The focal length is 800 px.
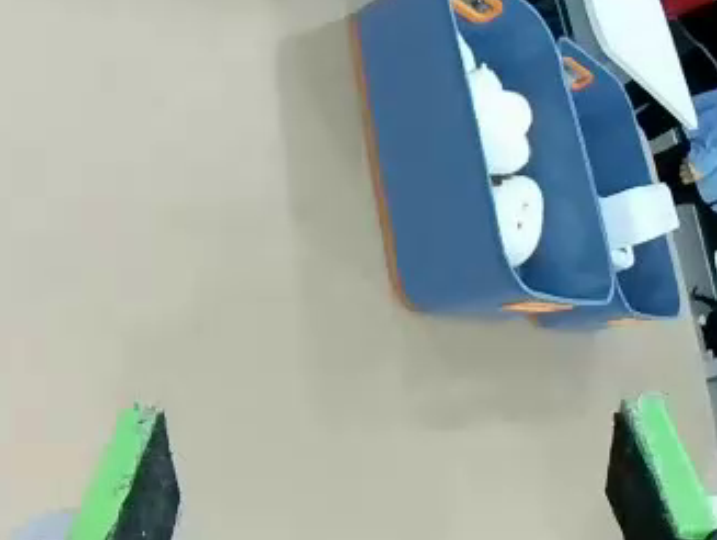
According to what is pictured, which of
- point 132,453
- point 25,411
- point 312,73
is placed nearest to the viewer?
point 132,453

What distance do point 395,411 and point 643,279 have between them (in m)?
0.418

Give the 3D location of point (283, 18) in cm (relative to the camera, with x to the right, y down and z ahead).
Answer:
(-5.5, -17.9, 54.8)

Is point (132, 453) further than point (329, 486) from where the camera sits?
No

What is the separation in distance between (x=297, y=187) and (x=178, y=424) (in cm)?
18.6

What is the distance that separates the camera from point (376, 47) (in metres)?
0.599

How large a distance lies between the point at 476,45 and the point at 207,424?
0.467 metres

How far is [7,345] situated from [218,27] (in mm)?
257

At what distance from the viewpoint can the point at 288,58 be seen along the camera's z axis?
1.781 feet

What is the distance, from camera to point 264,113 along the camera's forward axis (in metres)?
0.510

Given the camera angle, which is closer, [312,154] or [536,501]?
[312,154]

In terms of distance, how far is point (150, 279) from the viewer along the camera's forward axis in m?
0.408

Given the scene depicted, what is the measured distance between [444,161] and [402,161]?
0.040m

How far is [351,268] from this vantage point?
1.777 feet

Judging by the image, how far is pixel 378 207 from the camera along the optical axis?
1.910 ft

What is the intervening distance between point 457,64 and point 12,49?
302 mm

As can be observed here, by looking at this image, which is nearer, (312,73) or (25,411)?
(25,411)

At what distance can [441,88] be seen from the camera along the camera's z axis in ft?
1.796

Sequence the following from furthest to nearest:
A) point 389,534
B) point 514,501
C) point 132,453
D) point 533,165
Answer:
1. point 533,165
2. point 514,501
3. point 389,534
4. point 132,453

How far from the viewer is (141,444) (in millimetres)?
129

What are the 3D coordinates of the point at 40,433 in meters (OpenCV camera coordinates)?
(-0.144, 0.075, 0.337)

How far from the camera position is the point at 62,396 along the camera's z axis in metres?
0.353

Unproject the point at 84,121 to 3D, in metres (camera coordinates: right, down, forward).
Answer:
(-0.145, -0.076, 0.396)
